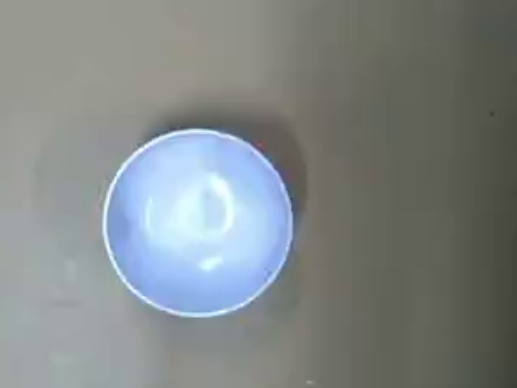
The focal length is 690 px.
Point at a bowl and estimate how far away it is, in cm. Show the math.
Position in the image: (194, 205)
Edges: (103, 223), (292, 223)
Apparent size = 292 - 103 = 189 px
Actual size ≈ 13.8 cm
Depth = focal length * actual size / apparent size = 690 * 13.8 / 189 = 50.4 cm
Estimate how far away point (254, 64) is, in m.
0.530
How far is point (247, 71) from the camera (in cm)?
53.1
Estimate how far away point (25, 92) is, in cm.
54.3
